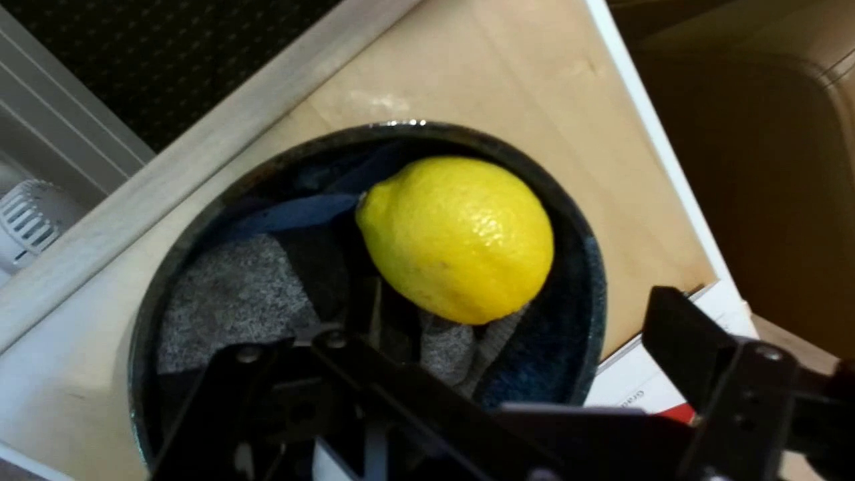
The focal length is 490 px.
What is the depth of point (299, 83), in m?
0.208
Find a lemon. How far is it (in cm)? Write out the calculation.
Position in the image: (452, 219)
Edges: (414, 162), (507, 314)
Size in pixels = sqrt((507 - 414)^2 + (314 - 162)^2) = 178 px
Actual size: about 6.6 cm
Depth = focal length * actual size / size in pixels = 490 * 6.6 / 178 = 18.2 cm
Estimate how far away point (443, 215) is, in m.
0.169
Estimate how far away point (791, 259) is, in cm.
40.4
